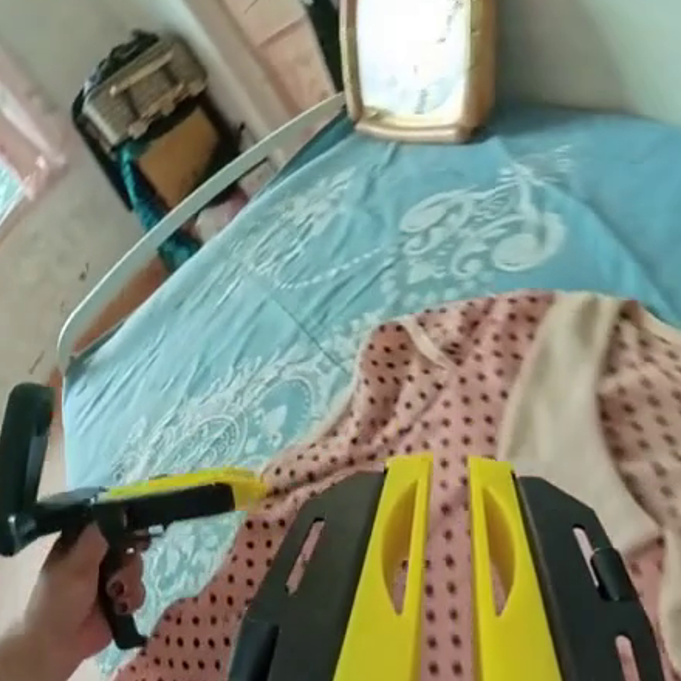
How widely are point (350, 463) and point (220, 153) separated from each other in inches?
84.96

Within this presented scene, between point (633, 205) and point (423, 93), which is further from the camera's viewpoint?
point (423, 93)

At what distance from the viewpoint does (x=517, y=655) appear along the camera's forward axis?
0.169 feet

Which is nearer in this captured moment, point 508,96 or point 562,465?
point 562,465

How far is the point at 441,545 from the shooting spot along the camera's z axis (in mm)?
238

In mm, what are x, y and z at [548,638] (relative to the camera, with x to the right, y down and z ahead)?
(33, 48, 53)

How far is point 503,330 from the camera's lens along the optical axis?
12.57 inches

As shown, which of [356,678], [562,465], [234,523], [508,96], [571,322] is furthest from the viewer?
[508,96]

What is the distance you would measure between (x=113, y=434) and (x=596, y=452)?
0.61m

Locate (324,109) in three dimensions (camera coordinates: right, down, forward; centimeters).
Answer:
(-5.5, -49.1, 89.5)

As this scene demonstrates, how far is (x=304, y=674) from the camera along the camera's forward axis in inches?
2.18

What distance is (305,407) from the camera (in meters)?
0.40

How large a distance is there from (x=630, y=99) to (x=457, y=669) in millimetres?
688

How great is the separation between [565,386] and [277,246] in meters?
0.52

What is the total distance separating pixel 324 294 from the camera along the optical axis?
0.52m

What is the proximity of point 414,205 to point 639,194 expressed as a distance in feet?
0.91

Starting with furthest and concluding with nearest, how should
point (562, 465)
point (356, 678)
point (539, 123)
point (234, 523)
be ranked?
point (539, 123), point (234, 523), point (562, 465), point (356, 678)

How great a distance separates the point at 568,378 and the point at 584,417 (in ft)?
0.11

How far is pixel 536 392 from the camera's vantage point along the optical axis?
0.891 ft

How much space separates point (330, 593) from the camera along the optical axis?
0.07 m

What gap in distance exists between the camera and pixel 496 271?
0.40 meters

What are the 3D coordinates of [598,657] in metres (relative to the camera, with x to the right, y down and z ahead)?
(0.040, 0.049, 0.047)
